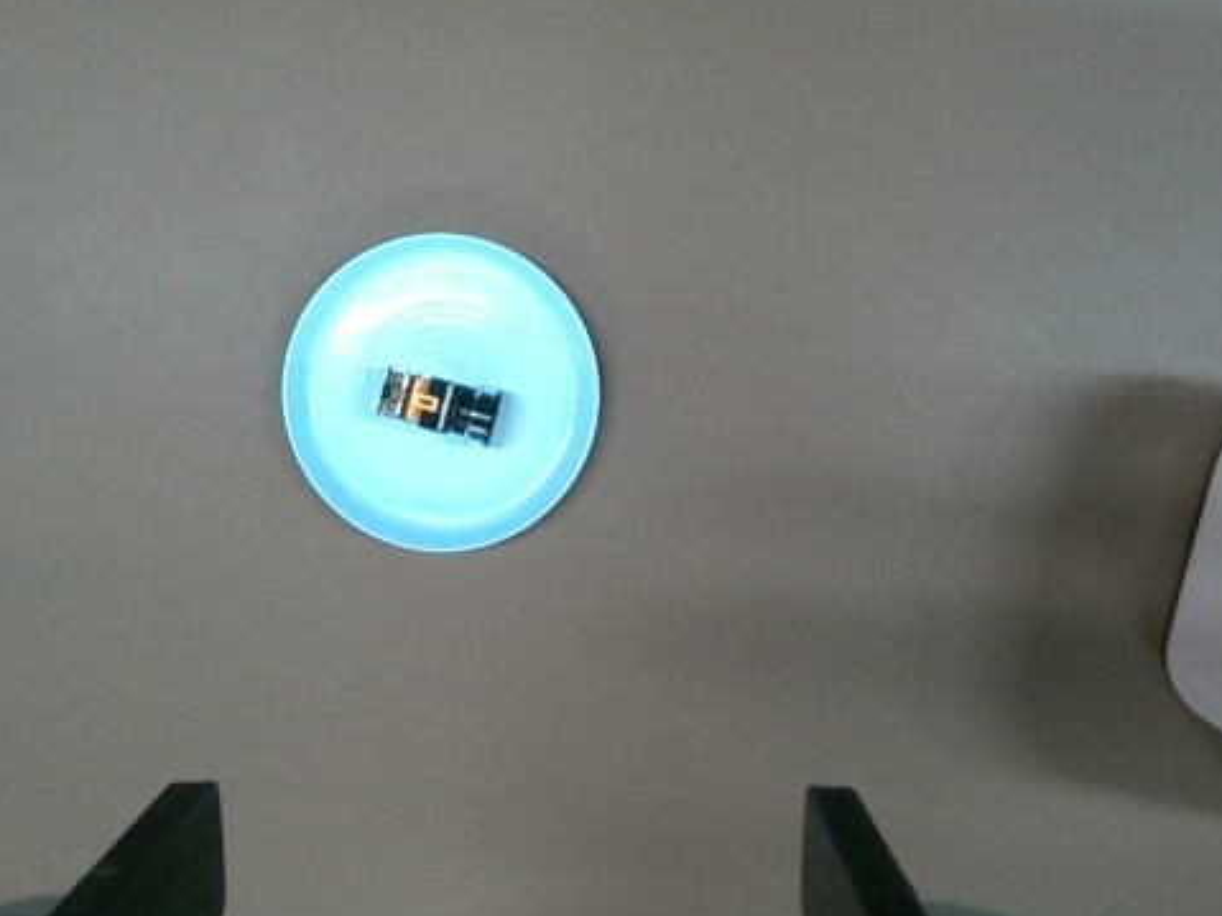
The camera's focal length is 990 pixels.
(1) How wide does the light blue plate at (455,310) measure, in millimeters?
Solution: 185
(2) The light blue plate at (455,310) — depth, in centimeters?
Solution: 58.5
